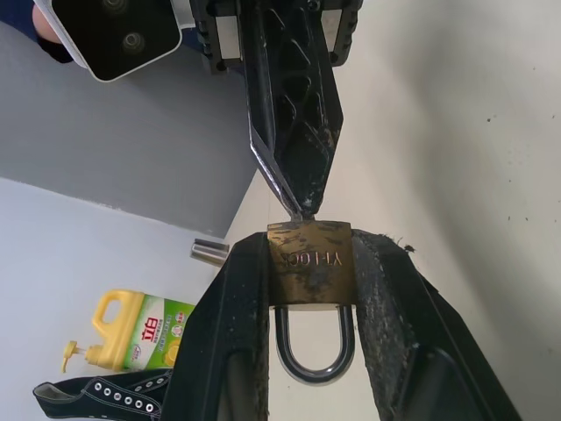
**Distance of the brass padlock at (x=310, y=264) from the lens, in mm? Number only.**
97

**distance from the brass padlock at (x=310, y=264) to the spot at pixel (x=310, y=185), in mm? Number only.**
23

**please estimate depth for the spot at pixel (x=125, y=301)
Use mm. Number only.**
727

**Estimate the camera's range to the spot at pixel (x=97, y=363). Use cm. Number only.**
65.9

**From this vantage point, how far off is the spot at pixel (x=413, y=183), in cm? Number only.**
21.4

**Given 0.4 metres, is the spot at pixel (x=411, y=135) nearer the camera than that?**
yep

